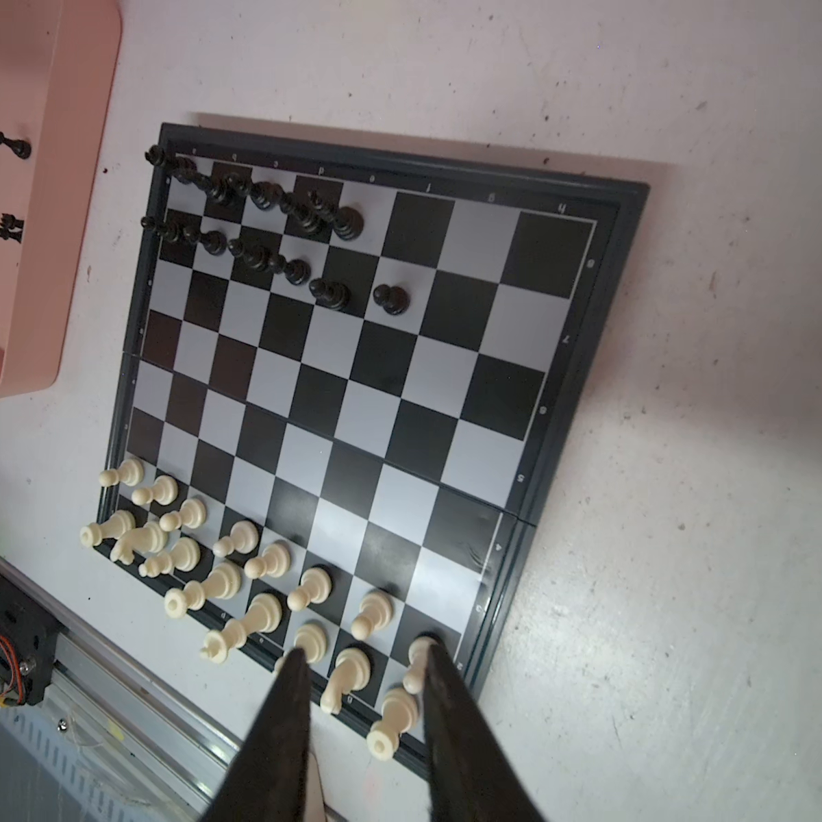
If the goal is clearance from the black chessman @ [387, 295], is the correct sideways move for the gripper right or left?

left

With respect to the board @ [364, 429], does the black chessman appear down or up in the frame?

up

